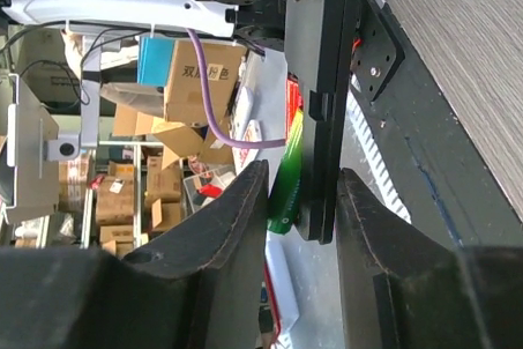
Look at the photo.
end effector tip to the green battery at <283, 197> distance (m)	0.016
